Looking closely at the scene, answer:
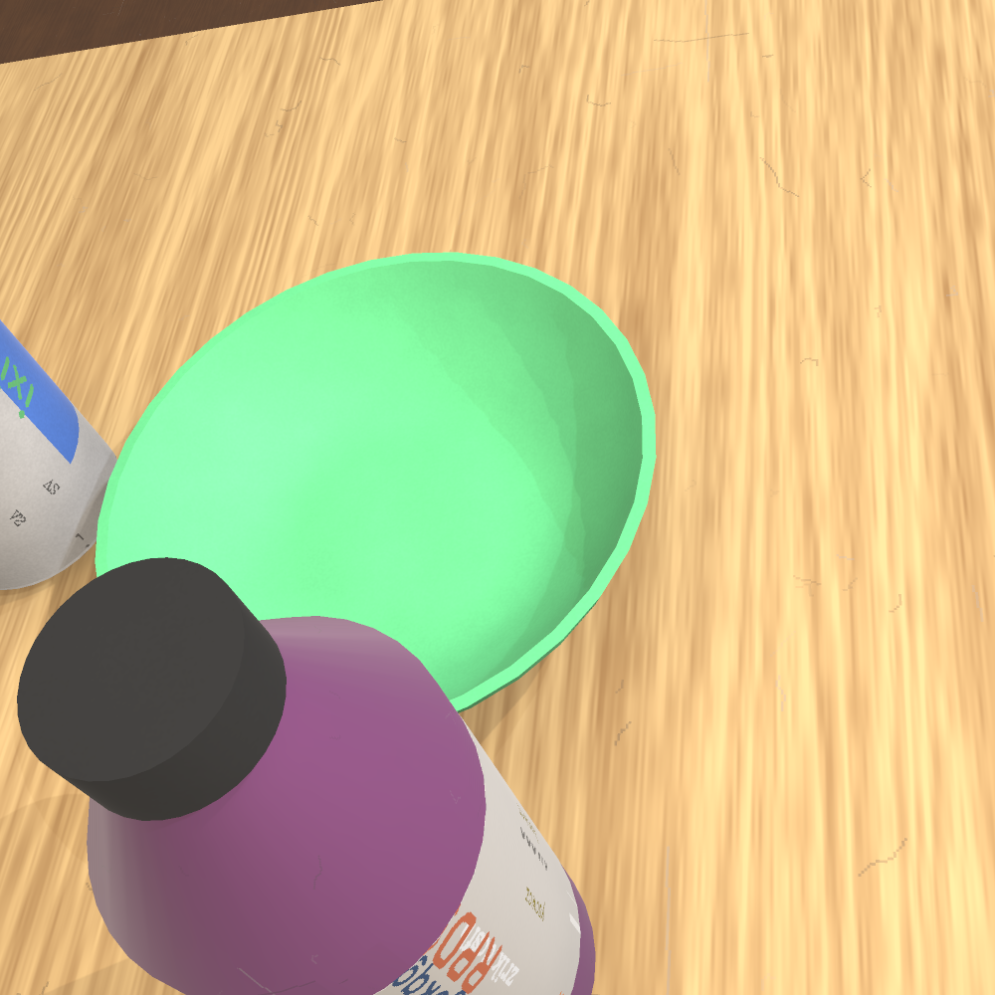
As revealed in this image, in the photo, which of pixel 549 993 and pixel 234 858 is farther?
pixel 549 993

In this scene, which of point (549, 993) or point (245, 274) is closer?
point (549, 993)

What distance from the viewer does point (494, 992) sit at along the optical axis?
212mm

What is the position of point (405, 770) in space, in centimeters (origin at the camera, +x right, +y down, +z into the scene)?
(-1.3, 3.7, 17.8)

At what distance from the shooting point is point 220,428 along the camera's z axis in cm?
34.7

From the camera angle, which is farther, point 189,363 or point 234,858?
point 189,363

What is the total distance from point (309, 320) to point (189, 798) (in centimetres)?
21.2

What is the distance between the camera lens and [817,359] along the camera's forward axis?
1.082 ft

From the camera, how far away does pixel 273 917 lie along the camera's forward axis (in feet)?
0.56

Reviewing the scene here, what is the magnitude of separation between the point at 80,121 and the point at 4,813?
0.27 meters

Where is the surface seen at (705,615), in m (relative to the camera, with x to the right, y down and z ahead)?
(0.048, 0.027, 0.298)

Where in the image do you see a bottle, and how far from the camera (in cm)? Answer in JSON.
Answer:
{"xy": [289, 802], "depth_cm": 16.6}

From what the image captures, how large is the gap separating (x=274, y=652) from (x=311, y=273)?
9.84 inches

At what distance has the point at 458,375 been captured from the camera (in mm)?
347

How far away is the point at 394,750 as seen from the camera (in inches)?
7.02

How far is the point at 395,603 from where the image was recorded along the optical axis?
0.32 metres

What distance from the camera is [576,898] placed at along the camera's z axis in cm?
25.8

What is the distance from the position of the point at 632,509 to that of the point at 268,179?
21.0 centimetres
